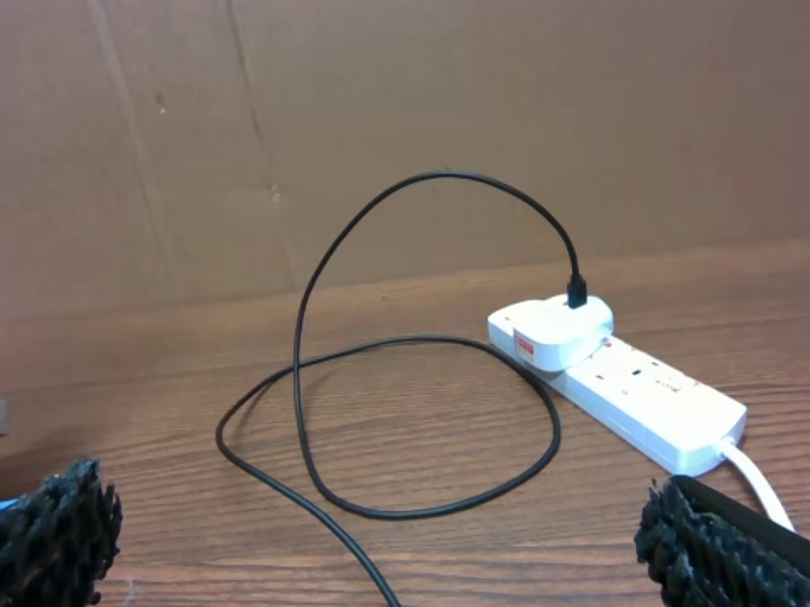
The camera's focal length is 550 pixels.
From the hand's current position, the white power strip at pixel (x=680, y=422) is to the right.
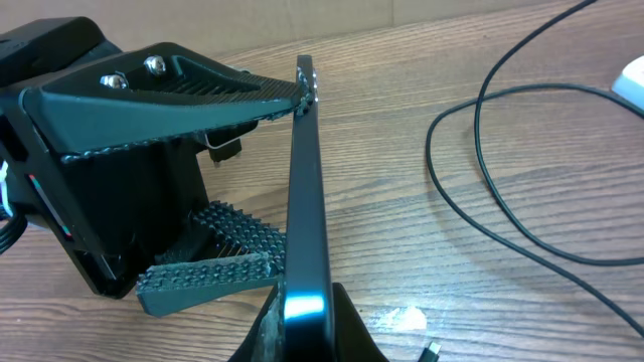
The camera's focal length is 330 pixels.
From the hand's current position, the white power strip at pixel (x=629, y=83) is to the right.
